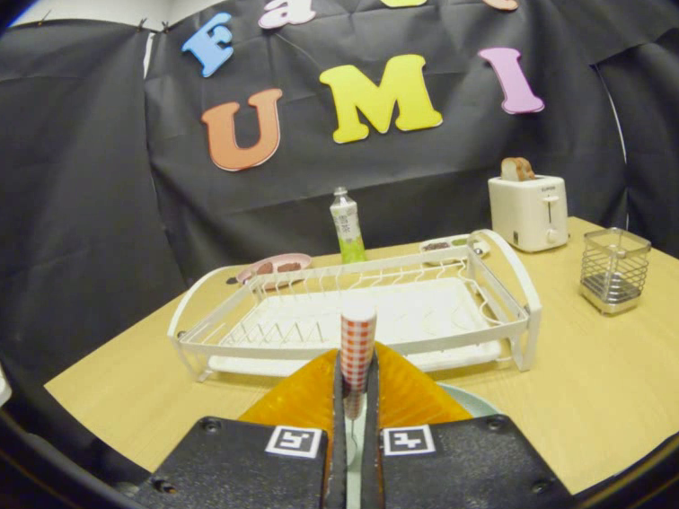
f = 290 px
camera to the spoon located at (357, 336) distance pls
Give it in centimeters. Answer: I'd say 10.5 centimeters.
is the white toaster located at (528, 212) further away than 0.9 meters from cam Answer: no
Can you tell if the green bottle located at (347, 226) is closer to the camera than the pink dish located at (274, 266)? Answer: yes
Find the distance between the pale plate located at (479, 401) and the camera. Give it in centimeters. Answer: Maybe 18.1 centimeters.
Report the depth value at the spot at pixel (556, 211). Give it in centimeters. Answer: The camera is 45.3 centimeters from the spot at pixel (556, 211).
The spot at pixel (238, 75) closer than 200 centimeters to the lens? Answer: yes
